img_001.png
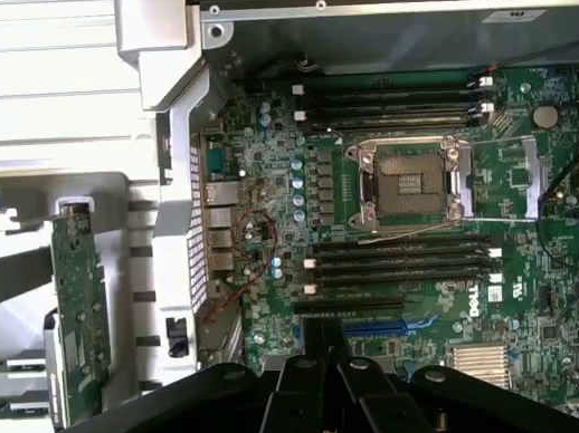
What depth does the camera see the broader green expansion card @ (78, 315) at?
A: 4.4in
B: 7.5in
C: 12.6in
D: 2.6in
C

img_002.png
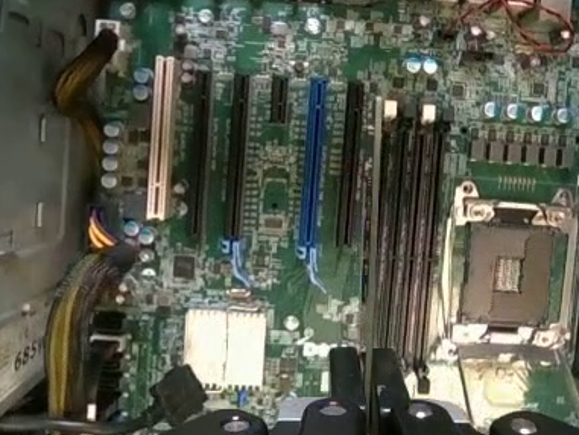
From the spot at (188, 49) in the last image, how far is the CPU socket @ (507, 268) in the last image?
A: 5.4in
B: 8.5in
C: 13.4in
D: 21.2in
B

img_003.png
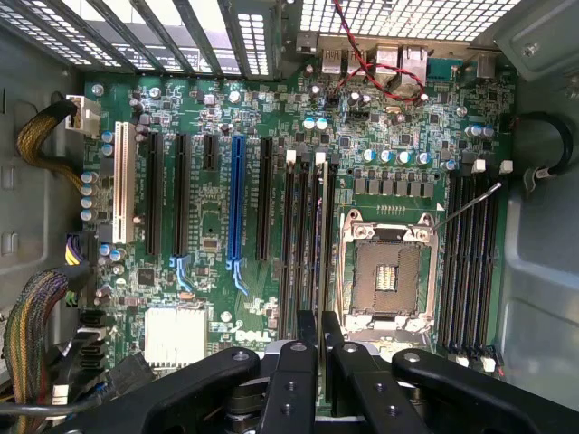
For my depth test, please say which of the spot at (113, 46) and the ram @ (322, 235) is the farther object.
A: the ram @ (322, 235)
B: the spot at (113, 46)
A

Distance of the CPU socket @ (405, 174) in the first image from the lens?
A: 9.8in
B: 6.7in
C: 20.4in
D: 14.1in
D

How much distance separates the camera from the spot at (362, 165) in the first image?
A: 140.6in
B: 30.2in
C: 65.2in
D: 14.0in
D

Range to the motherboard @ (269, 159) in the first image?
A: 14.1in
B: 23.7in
A

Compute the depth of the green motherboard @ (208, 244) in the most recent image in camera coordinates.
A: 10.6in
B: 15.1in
A

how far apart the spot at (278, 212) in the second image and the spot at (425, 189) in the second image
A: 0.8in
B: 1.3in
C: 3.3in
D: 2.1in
C

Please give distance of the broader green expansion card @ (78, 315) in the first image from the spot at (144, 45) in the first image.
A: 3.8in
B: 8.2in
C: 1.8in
B

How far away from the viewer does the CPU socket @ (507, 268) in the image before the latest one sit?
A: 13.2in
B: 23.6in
A

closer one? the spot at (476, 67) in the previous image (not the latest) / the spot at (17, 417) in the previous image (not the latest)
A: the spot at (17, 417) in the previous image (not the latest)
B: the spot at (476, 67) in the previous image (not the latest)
A

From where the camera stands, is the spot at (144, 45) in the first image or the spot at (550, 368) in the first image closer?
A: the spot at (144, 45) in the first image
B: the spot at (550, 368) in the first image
A

